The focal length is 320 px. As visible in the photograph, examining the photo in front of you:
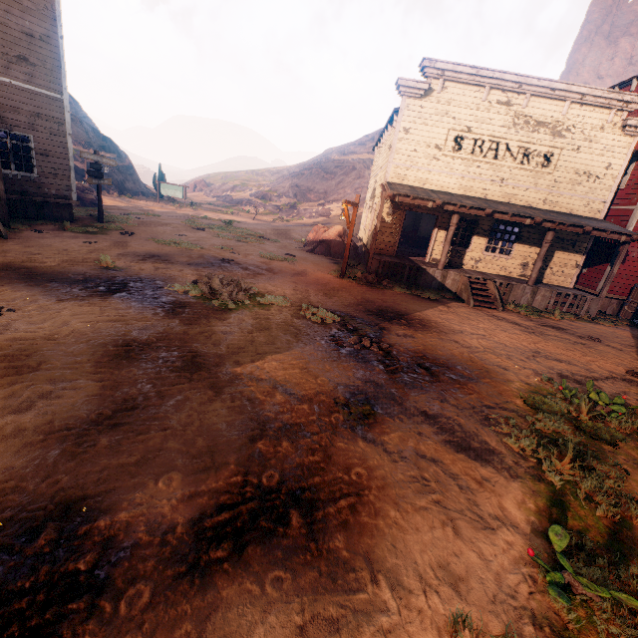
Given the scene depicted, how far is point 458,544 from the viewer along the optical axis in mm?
3000

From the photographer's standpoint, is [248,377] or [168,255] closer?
[248,377]

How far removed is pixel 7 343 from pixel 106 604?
4.33m

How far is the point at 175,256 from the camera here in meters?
12.2

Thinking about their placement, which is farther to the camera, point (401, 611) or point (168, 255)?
point (168, 255)

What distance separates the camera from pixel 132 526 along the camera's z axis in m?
2.68

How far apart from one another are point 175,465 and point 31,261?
28.7ft

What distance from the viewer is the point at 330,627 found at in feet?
7.42

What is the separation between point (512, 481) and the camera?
3.90 m

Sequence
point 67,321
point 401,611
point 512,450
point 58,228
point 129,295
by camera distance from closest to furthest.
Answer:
point 401,611 → point 512,450 → point 67,321 → point 129,295 → point 58,228

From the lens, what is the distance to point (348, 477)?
11.6 feet

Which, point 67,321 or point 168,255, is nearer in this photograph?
point 67,321

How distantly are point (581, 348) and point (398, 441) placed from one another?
895 cm

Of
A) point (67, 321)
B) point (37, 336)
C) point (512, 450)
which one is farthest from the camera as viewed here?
point (67, 321)

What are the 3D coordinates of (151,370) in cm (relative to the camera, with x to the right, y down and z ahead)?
(-256, 78, 486)

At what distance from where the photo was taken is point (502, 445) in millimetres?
4543

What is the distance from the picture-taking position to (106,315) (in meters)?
6.17

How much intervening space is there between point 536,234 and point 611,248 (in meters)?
4.03

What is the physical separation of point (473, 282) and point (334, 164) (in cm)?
4348

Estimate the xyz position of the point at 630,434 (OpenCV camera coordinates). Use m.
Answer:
(5.29, 1.96, 5.42)

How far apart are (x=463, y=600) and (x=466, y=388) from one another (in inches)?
155

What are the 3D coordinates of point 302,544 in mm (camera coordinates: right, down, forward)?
(-143, 1962, 2771)

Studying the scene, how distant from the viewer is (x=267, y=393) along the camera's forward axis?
4801 millimetres
